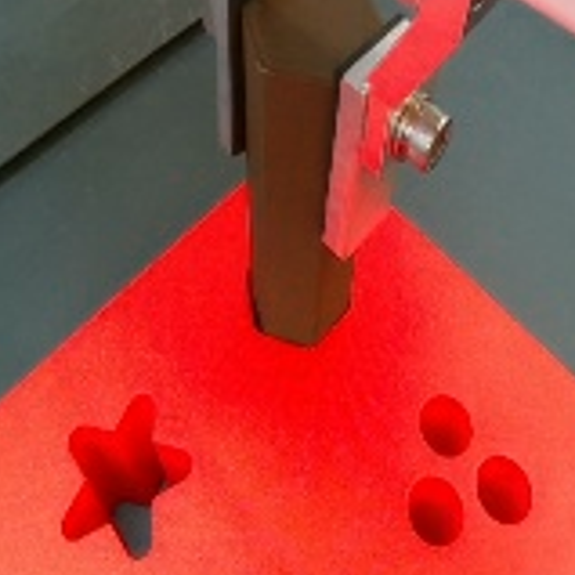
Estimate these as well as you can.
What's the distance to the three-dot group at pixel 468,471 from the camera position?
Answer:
162 millimeters
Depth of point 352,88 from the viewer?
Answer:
113 millimeters
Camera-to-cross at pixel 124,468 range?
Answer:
180 millimeters
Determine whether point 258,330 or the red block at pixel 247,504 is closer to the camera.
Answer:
the red block at pixel 247,504
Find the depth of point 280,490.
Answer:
159 millimeters
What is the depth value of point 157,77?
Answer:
314 millimeters
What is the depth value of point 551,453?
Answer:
164 millimeters
